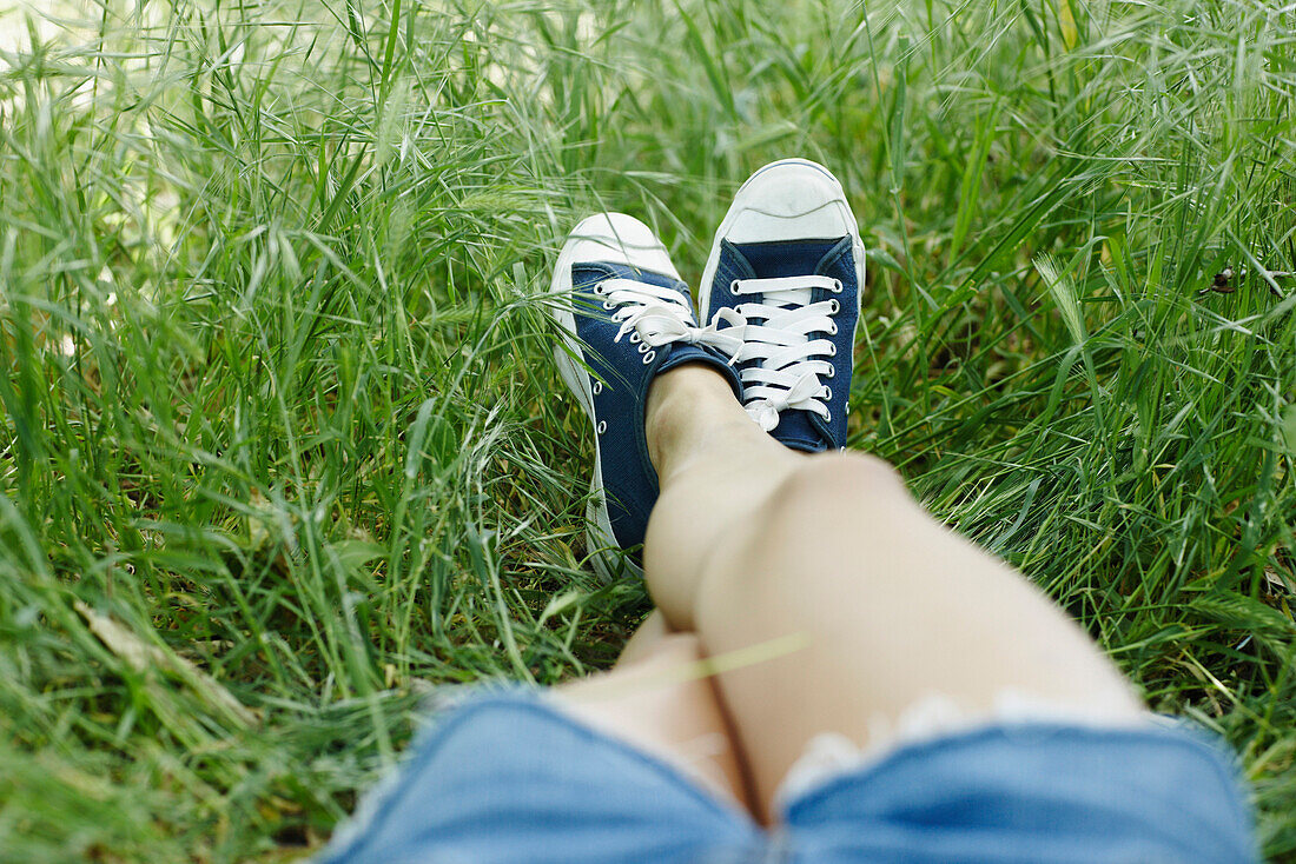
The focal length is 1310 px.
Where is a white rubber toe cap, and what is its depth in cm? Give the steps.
Location: (789, 205)
Edges: (729, 211), (845, 201)
Size in the image = √((845 − 729)² + (211 − 201)²) = 116 px
Real size ≈ 7.9 cm
Distance from the camera = focal length × real size / size in the image = 1310 × 7.9 / 116 = 89.2 cm
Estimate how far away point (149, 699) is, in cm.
57.9
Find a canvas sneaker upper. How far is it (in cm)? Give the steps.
Location: (622, 364)
Edges: (622, 214), (622, 571)
Size in the image = 571 − 214 = 357 px
Real size ≈ 22.6 cm
Distance from the camera = focal length × real size / size in the image = 1310 × 22.6 / 357 = 82.9 cm
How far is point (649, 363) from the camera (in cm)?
81.8
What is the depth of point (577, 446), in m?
0.84
